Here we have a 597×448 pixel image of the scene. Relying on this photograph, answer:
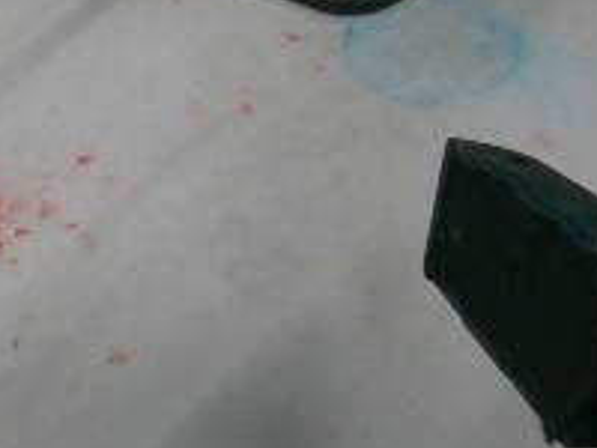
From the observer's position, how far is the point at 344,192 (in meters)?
0.156

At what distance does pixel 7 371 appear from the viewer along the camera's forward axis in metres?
0.133

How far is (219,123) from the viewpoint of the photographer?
0.169m

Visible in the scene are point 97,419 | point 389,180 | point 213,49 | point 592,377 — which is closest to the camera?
point 592,377

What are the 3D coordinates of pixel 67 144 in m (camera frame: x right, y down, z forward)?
(-0.063, -0.022, 0.168)

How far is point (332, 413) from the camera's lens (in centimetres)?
12.8

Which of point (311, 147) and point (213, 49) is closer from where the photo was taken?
point (311, 147)

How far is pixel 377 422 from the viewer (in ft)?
0.418

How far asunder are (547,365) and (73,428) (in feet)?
0.289

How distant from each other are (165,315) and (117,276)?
16 mm

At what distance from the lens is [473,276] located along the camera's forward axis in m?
0.103

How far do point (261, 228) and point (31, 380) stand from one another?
0.062m

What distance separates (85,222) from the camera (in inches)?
6.05

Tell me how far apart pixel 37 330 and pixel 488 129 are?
0.115 m

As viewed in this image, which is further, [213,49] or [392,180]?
[213,49]

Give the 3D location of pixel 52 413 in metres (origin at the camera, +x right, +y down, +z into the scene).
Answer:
(-0.051, 0.040, 0.128)

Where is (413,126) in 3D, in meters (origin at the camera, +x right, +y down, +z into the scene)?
(0.027, -0.024, 0.166)

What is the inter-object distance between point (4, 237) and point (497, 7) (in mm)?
144

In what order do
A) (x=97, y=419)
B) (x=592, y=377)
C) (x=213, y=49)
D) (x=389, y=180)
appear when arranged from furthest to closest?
(x=213, y=49) > (x=389, y=180) > (x=97, y=419) > (x=592, y=377)

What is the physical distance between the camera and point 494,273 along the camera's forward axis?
9.8 centimetres

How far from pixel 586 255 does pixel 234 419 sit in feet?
0.238

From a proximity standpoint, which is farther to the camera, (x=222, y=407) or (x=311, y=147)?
(x=311, y=147)

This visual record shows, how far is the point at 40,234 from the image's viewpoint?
5.97 inches
